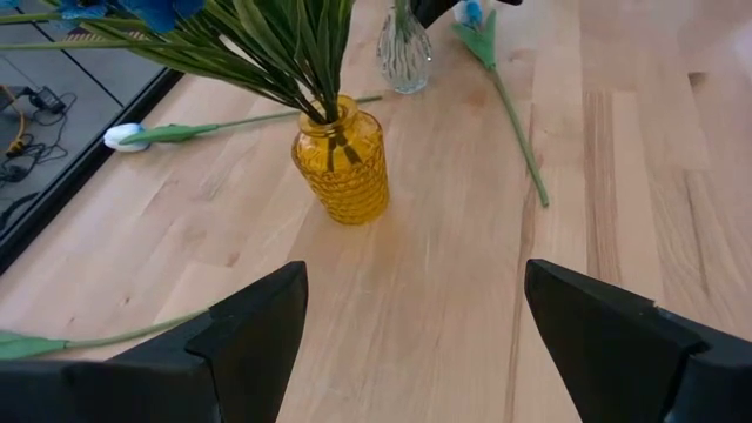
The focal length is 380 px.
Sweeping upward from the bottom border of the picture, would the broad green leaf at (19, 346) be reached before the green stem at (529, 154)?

Yes.

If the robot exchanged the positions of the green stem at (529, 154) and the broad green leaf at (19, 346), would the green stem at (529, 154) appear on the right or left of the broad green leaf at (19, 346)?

Left.

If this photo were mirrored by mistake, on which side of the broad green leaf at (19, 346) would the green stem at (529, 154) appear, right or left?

Left.

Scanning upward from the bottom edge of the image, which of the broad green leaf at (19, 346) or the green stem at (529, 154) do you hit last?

The green stem.

